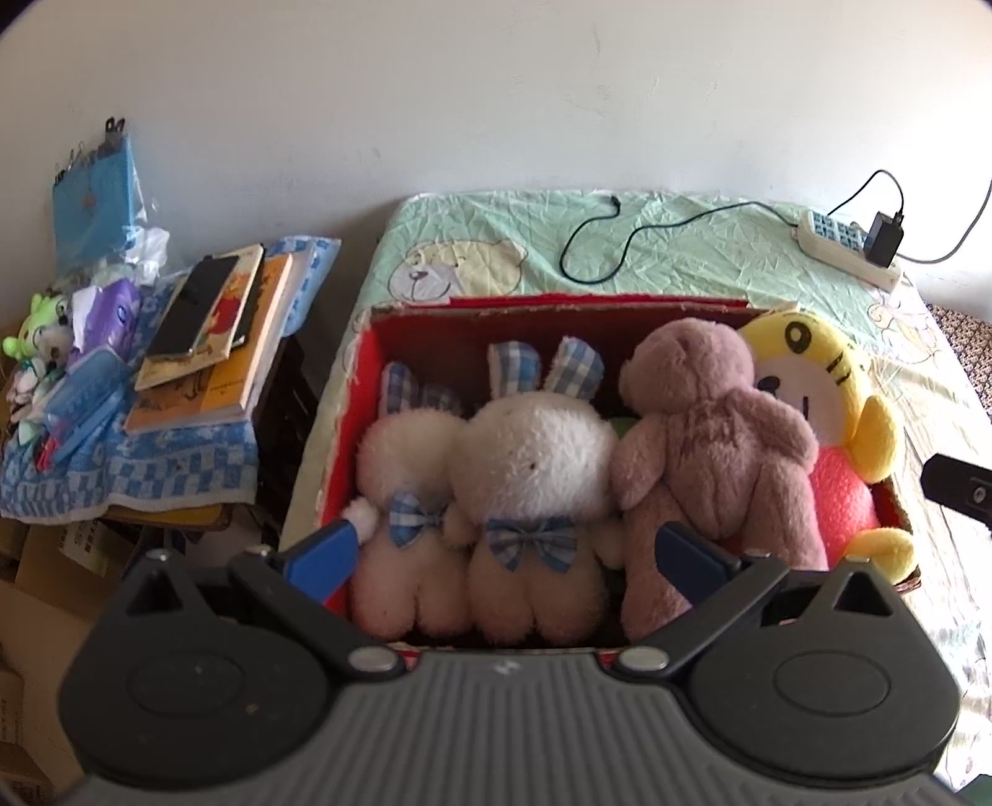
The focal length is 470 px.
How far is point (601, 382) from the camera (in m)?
0.26
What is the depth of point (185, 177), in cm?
51.4
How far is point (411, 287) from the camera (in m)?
0.47
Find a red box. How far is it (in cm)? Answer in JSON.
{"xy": [442, 342], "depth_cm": 27.8}
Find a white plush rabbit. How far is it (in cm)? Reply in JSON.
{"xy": [532, 460], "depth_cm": 18.2}
